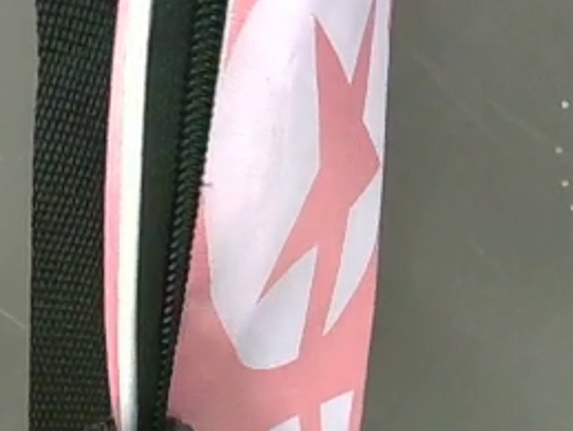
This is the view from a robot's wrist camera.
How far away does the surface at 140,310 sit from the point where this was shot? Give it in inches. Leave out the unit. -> 5.0
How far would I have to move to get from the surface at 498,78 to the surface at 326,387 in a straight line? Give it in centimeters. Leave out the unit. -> 16.0
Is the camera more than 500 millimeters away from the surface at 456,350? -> no
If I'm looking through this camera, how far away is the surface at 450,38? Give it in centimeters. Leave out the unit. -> 33.4
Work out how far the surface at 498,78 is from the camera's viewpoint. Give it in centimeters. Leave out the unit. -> 32.7
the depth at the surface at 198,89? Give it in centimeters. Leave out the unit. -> 13.3
